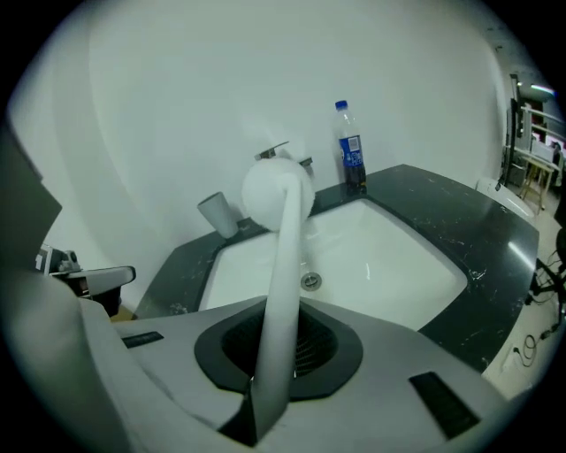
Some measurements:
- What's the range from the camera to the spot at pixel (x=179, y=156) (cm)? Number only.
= 35.4
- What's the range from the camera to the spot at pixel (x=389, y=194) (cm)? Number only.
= 32.5
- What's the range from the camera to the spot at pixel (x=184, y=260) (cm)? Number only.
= 41.5
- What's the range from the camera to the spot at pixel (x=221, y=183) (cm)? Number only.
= 43.0
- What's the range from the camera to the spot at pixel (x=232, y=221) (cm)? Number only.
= 39.7
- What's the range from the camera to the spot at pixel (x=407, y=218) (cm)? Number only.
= 23.6
